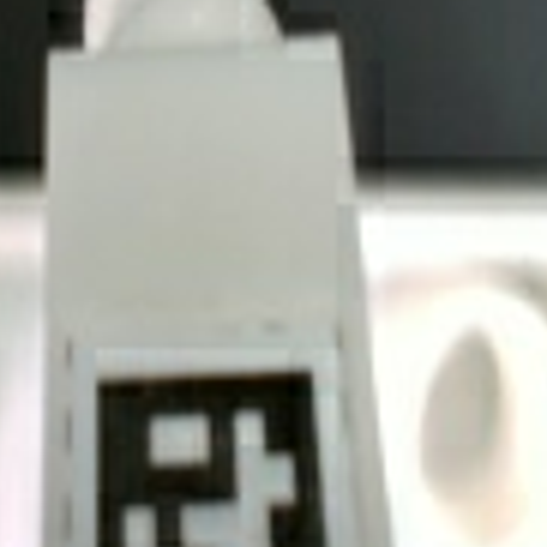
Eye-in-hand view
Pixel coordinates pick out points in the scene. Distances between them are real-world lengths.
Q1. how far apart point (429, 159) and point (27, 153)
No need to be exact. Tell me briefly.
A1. Approximately 84 mm.

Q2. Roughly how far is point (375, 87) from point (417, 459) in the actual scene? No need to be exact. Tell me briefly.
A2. ~46 mm

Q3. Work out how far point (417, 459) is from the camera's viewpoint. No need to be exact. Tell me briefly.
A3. It's about 182 mm away.

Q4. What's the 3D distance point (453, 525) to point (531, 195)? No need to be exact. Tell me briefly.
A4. approx 40 mm

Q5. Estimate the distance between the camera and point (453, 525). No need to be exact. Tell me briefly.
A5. I'd say 185 mm.

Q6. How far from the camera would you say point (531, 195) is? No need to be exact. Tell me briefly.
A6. Maybe 194 mm.

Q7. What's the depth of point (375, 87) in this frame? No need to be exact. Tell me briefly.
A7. Approximately 201 mm.

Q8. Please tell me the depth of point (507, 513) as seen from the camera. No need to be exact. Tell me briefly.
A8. Its depth is about 187 mm.

